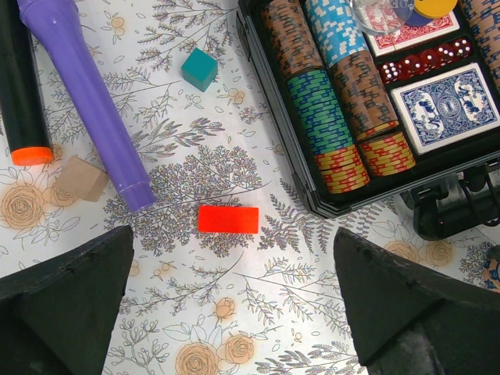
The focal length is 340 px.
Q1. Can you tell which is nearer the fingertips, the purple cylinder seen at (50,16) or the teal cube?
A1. teal cube

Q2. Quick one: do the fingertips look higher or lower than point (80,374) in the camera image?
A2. higher

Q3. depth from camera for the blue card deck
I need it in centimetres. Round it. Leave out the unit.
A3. 31

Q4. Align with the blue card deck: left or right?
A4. right

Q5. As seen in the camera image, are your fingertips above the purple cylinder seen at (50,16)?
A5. no

